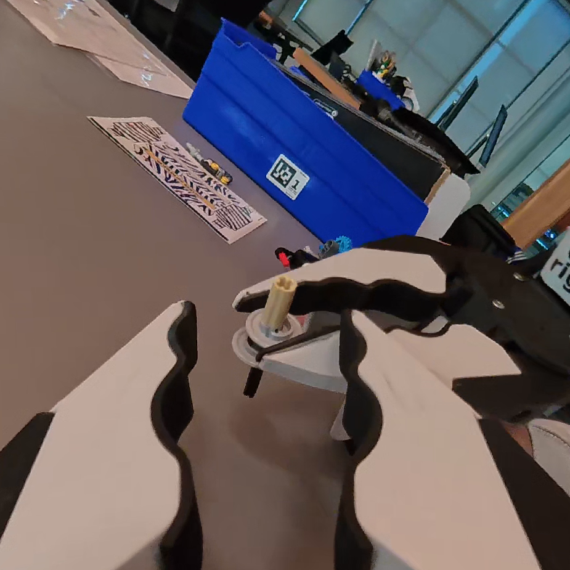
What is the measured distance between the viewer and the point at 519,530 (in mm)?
68

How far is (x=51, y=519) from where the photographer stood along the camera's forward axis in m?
0.068

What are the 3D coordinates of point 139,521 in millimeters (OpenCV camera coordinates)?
(-21, 35, 68)

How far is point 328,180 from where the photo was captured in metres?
0.552

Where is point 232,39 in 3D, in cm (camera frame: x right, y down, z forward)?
(-5.7, -25.6, 57.7)

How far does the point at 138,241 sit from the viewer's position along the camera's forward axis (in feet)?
1.024

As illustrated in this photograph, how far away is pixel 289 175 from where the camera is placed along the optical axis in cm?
56.3

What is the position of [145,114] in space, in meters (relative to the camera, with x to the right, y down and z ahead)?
(-0.134, -0.159, 0.505)

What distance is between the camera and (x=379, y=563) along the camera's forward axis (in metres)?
0.065

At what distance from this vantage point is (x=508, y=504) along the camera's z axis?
0.236 feet

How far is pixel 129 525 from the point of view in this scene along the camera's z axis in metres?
0.067

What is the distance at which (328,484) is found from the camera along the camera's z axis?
0.812ft
